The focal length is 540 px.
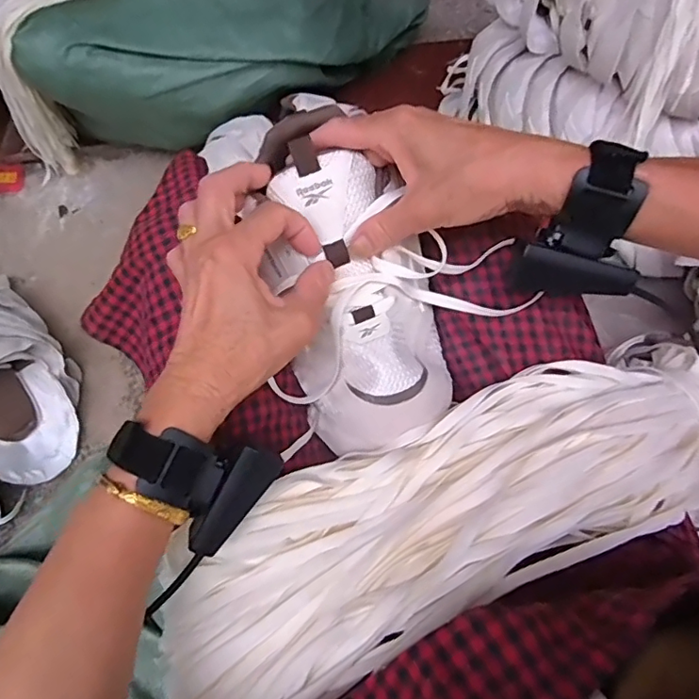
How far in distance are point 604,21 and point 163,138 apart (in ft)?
2.109

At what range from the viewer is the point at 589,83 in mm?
702

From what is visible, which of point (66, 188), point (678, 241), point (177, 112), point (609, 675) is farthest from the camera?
point (66, 188)

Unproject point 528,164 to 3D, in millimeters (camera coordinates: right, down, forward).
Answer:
(97, -100, 297)

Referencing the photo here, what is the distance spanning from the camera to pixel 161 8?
2.472ft

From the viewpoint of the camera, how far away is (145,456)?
10.63 inches

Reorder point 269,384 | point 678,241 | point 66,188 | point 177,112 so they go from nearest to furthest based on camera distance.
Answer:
point 678,241 → point 269,384 → point 177,112 → point 66,188

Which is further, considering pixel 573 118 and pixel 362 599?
pixel 573 118

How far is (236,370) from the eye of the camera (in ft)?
0.968

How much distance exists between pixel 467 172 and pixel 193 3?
0.686 m

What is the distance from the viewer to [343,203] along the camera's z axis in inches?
13.84

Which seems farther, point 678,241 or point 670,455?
point 670,455

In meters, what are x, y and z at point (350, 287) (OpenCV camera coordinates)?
(0.000, -0.041, 0.357)

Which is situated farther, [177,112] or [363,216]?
[177,112]

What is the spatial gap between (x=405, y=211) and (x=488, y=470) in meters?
0.164

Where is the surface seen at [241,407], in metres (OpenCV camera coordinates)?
(-0.074, 0.040, 0.364)

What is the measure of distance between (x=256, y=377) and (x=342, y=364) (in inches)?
3.34

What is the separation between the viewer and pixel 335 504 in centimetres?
34.5

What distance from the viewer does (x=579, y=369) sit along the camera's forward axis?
1.216 ft

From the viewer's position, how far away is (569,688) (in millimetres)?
225

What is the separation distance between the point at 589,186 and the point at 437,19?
1088 millimetres

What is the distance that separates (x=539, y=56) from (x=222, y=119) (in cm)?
46.7

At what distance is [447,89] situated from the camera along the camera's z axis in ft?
2.753
